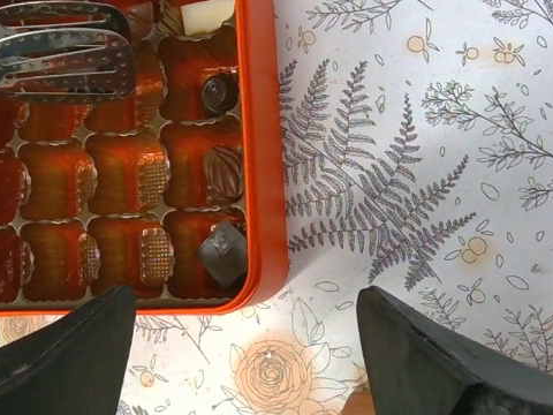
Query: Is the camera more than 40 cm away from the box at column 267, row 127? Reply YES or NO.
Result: NO
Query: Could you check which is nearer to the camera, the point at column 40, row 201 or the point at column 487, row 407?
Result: the point at column 487, row 407
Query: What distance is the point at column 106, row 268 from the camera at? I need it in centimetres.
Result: around 26.5 cm
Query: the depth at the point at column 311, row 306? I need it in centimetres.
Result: around 26.6 cm
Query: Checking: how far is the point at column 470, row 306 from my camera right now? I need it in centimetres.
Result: around 24.6 cm
